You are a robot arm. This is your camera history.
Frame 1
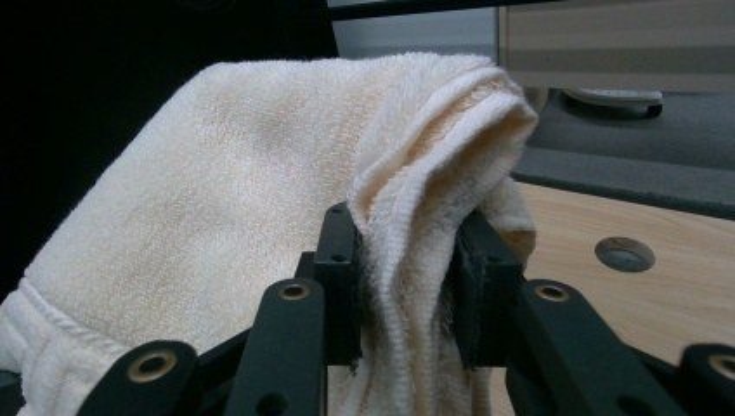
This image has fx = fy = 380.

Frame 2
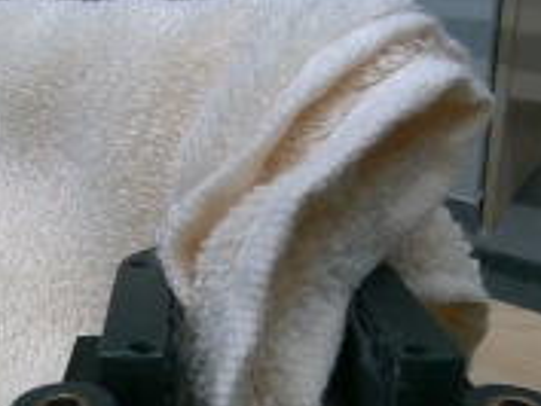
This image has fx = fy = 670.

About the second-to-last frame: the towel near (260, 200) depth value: 10 centimeters
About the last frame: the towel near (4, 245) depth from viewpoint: 10 centimeters
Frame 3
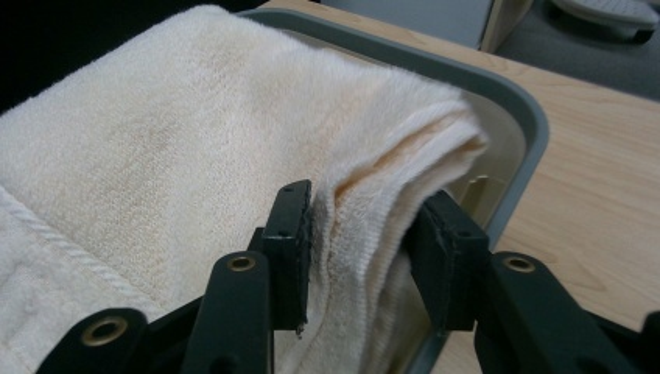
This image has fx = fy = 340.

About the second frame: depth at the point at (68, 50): 10 centimeters
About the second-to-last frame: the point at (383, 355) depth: 7 centimeters
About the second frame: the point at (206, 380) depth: 8 centimeters
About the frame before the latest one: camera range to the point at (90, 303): 9 centimeters
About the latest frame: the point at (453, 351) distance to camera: 17 centimeters
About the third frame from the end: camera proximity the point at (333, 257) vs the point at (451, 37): the point at (333, 257)
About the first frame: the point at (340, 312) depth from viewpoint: 8 centimeters
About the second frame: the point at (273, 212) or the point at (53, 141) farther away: the point at (53, 141)
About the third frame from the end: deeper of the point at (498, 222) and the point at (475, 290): the point at (498, 222)
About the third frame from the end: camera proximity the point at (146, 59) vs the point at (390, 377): the point at (390, 377)
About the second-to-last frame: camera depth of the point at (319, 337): 8 centimeters
